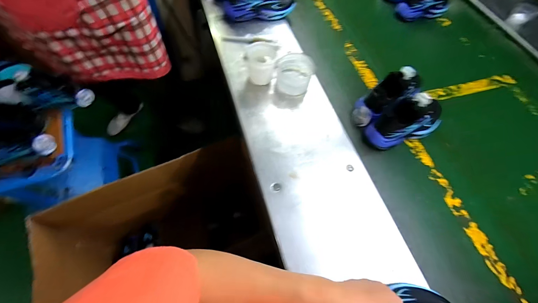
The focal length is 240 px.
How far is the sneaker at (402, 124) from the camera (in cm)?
57.7
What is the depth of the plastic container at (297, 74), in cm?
62.9
